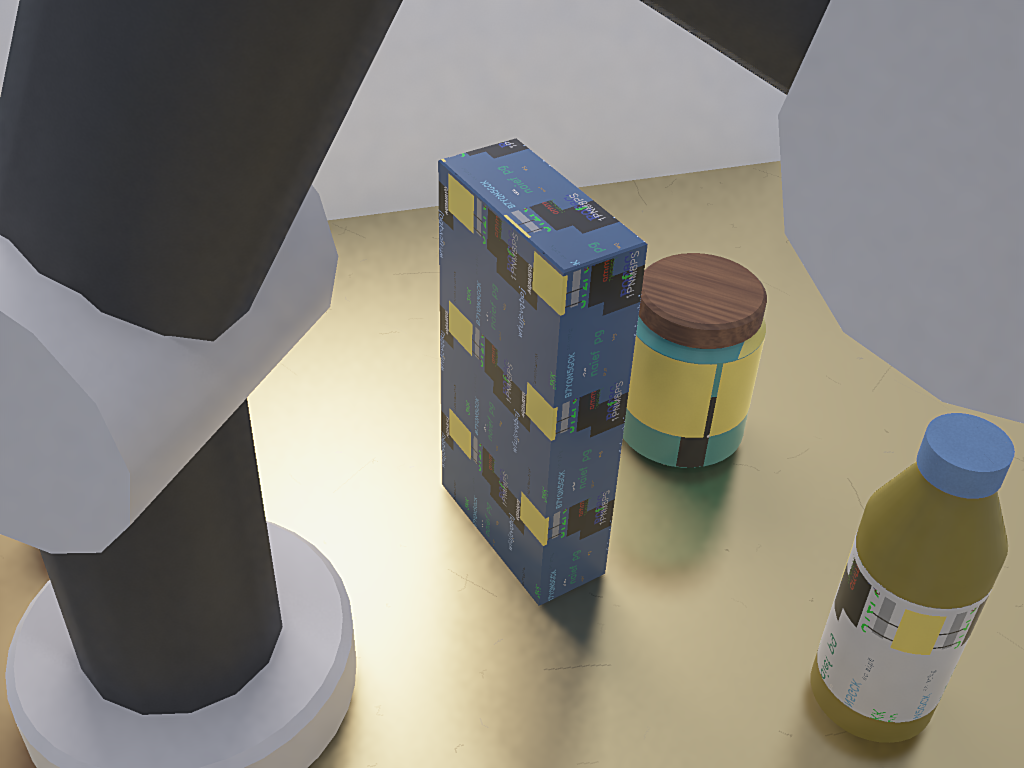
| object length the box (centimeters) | 19.9 |
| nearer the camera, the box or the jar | box |
